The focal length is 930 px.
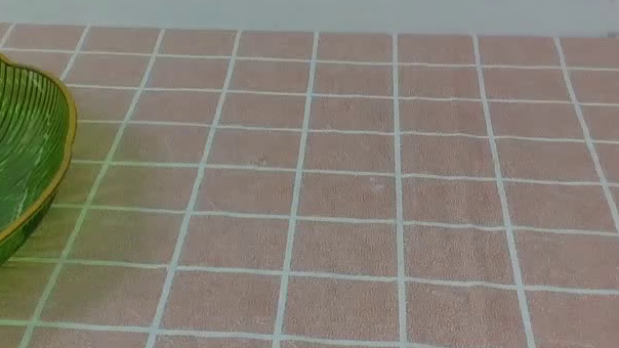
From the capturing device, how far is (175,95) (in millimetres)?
512

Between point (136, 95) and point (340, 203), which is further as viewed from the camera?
point (136, 95)

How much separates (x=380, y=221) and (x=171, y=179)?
10.3 cm

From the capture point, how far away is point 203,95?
1.687ft

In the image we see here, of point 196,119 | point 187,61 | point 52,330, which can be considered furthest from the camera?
point 187,61

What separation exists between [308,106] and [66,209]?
147 mm

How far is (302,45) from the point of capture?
564 mm

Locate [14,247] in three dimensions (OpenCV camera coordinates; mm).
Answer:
(-121, 30, 375)

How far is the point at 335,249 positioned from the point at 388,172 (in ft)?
0.21

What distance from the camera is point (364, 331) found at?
1.174ft

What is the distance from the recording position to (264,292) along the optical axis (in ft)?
1.23

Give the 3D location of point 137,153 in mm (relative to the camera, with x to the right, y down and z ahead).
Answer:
(-87, -11, 465)

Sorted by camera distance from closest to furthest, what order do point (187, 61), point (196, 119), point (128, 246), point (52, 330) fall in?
1. point (52, 330)
2. point (128, 246)
3. point (196, 119)
4. point (187, 61)

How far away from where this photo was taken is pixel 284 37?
57.5cm

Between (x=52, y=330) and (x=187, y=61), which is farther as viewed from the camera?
(x=187, y=61)

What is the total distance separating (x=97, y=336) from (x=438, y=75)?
264 mm

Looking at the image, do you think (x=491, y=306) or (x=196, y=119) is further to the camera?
(x=196, y=119)

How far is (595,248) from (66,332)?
0.730 feet

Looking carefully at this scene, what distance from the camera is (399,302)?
372 millimetres

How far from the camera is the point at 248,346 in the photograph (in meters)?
0.35

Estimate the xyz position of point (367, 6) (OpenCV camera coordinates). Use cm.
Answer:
(3.5, -10.2, 56.9)

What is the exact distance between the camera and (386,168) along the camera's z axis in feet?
1.49

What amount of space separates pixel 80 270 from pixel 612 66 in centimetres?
32.6
